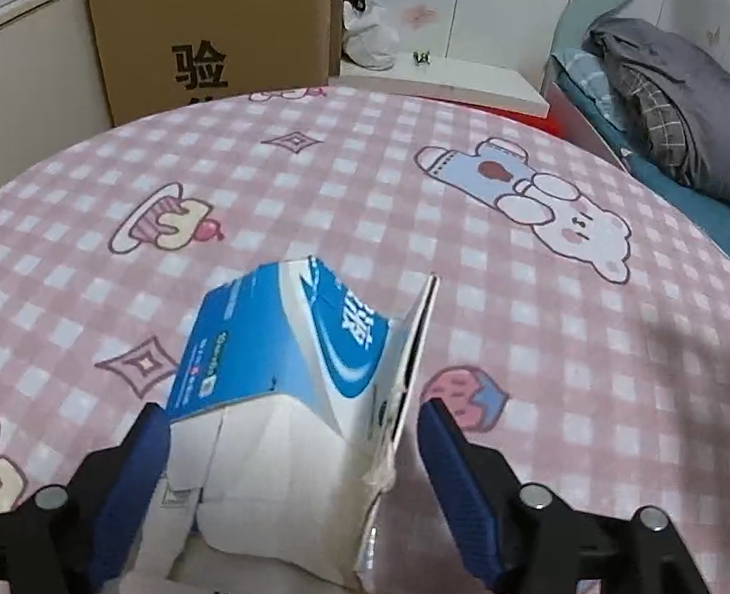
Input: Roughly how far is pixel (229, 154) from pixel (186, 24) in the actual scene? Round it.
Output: 24 inches.
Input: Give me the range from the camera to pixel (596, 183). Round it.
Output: 10 inches.
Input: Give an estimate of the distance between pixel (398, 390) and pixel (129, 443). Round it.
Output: 3 inches.
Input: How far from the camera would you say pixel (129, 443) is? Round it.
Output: 3 inches.
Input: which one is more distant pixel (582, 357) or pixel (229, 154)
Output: Pixel (229, 154).
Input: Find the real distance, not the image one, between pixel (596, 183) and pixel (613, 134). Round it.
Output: 40 inches.
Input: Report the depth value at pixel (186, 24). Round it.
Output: 25 inches.
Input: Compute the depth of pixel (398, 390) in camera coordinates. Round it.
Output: 5 inches.
